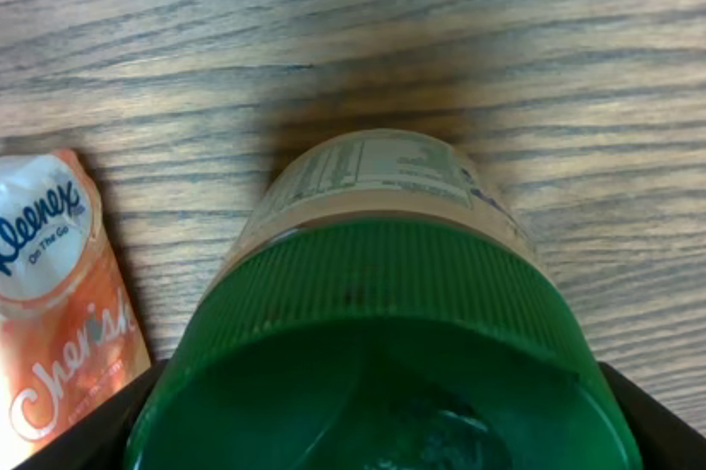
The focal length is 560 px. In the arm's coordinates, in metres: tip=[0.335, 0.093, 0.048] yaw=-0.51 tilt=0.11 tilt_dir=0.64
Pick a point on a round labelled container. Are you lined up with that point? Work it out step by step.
Round labelled container: pixel (383, 371)
Going straight down, the gripper lands at: (383, 250)
Gap right in the image ≈ -0.002 m
Gap up in the image ≈ 0.025 m, after correcting for the viewing angle (in raw pixels, the point is below the landing spot)
Image right, in the arm's axes = (cos(yaw), sin(yaw)) = (cos(-0.51), sin(-0.51)) = (0.873, -0.488)
Image up, in the arm's axes = (-sin(yaw), cos(yaw)) = (0.488, 0.873)
Move = gap right × image right + gap up × image up = -0.002 × (0.873, -0.488) + 0.025 × (0.488, 0.873) = (0.010, 0.023) m
Goal = tip + move = (0.335, 0.093) + (0.010, 0.023) = (0.345, 0.116) m
Distance to move = √(0.010² + 0.023²) = 0.025 m
Lined up (within 0.02 m)? 0.025 ≥ 0.02, so no
